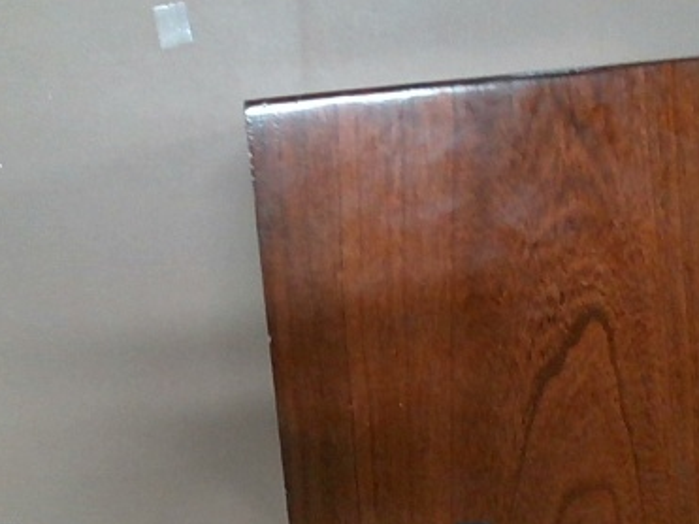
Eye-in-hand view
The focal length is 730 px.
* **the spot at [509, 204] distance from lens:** 349 mm.
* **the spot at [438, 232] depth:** 347 mm.
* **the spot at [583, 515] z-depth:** 375 mm.
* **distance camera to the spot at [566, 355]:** 361 mm.
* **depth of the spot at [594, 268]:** 357 mm.
